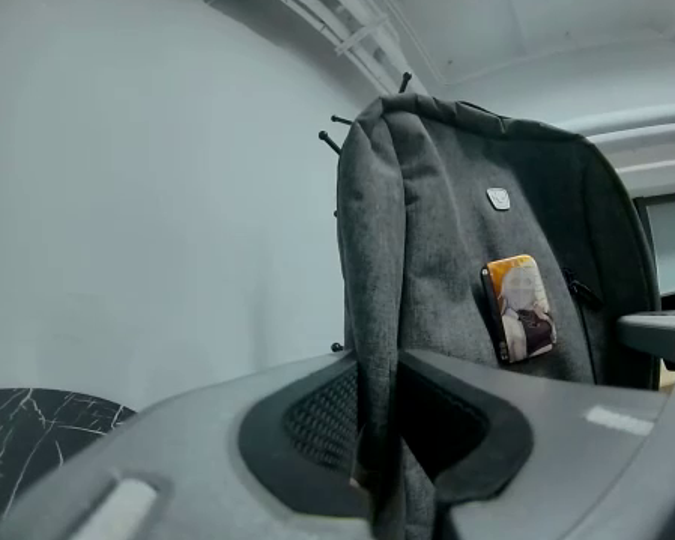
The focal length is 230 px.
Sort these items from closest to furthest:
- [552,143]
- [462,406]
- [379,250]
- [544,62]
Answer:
[462,406] < [379,250] < [552,143] < [544,62]

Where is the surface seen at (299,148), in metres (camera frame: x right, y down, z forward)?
(-0.239, -0.702, 1.220)

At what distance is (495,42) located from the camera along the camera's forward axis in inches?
42.96

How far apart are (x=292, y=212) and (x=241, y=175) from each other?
0.32 meters

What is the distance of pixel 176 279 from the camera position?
0.82 meters

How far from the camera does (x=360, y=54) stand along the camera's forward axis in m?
1.14

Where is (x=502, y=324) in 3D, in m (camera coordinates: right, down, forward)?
(0.100, 0.036, 0.116)

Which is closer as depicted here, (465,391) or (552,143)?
(465,391)

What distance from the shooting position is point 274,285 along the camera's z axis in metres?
1.12

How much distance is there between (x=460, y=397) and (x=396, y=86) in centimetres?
203.6

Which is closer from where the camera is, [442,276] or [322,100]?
[442,276]

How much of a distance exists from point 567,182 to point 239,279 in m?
1.09

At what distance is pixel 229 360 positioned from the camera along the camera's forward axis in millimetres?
950

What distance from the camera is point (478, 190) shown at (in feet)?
0.48

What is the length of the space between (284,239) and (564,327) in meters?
1.15

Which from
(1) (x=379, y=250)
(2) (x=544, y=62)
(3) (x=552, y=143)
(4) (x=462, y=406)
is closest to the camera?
(4) (x=462, y=406)

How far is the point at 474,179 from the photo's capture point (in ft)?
0.49

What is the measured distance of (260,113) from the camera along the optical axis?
1.04m

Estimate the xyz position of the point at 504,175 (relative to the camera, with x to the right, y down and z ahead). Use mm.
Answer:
(144, -81, 153)

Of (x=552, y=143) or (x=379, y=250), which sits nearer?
(x=379, y=250)

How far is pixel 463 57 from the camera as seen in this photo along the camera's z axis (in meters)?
1.36

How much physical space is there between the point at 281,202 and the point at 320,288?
1.709 feet

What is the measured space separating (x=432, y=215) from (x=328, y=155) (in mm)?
1439
